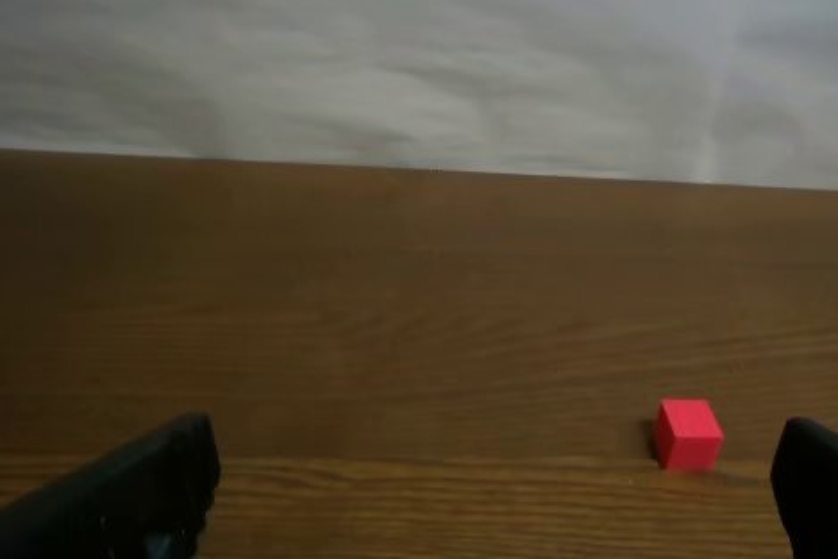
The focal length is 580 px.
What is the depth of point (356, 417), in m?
0.332
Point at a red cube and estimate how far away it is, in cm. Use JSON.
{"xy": [688, 433], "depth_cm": 30.3}
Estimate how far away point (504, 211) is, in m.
0.574
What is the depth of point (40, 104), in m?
0.608
